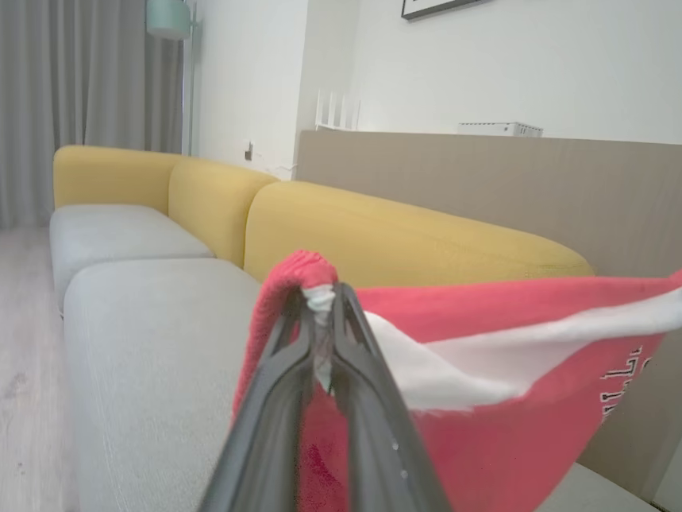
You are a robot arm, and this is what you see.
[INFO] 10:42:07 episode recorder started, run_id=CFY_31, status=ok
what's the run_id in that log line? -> The run_id is CFY_31.
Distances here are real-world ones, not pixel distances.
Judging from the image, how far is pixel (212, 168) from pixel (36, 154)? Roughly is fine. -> 1.8 meters
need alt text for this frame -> Gripper holding a red and white cloth by a yellow and grey sofa.
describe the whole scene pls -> A dark gripper is holding a red cloth with a white stripe and some black lettering in front of a long sofa with yellow backrests and light grey seats. Behind the sofa are a wood-toned panel and white walls with part of a framed picture. At the far end there's a pale green lamp and grey curtains over a light wood-look floor.
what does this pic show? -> A robot-style gripper holding up a red and white cloth next to a yellow and grey sofa in a bright room.
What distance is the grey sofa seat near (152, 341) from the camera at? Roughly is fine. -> 0.8 meters
